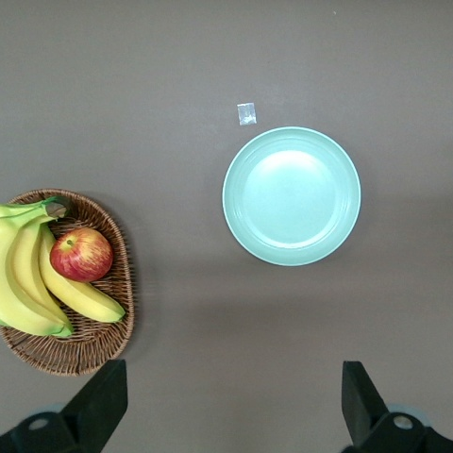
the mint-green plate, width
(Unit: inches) 7.8 inches
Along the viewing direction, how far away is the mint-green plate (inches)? 21.3 inches
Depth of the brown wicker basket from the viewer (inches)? 21.8 inches
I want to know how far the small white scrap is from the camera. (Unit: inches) 20.8 inches
